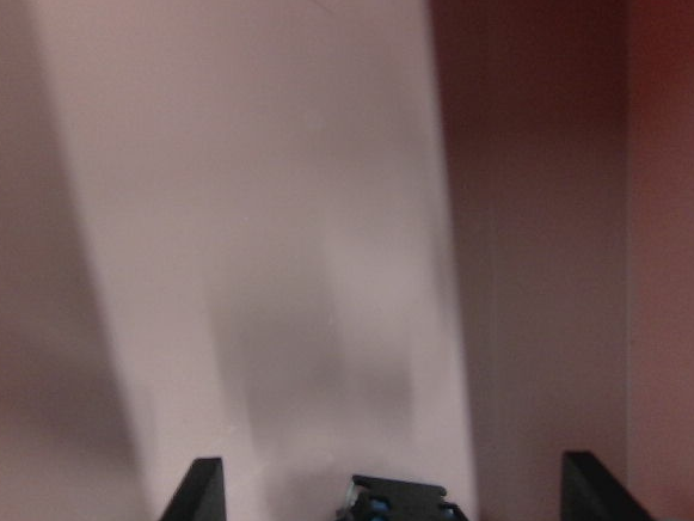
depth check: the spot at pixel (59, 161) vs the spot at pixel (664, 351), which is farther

the spot at pixel (664, 351)

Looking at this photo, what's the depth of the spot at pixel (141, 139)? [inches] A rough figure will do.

5 inches

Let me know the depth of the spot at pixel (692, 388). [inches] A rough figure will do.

6 inches

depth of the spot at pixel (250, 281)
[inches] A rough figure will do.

6 inches

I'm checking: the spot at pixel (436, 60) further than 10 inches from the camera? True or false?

false

